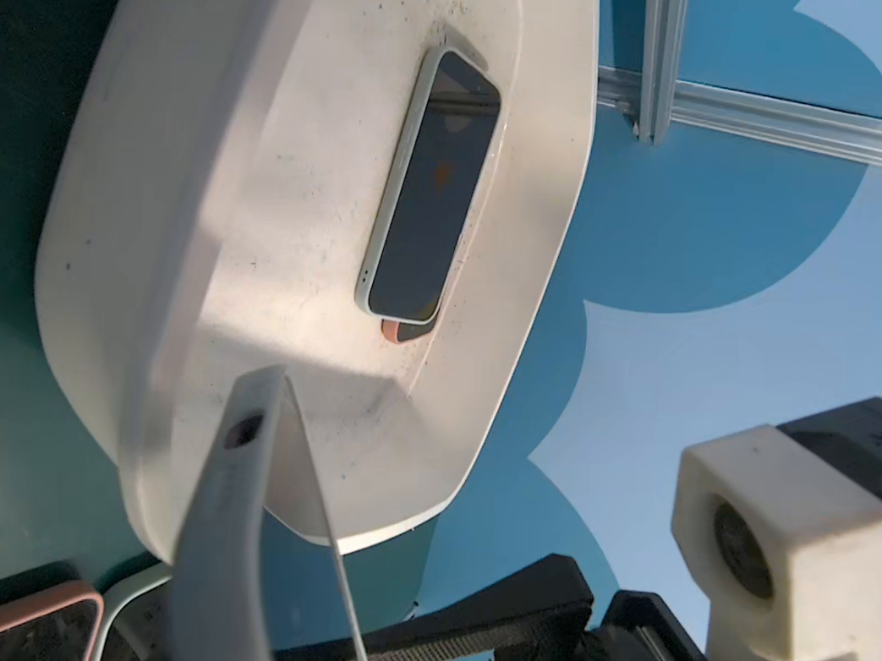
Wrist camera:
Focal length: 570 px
### Camera-to-storage box @ column 216, row 119 range?
A) 60 centimeters B) 19 centimeters C) 11 centimeters D) 34 centimeters
C) 11 centimeters

### Where is the storage box @ column 216, row 119 left-right relative to the gripper fingers, and how far?
A) left by 4 centimeters B) right by 4 centimeters
A) left by 4 centimeters

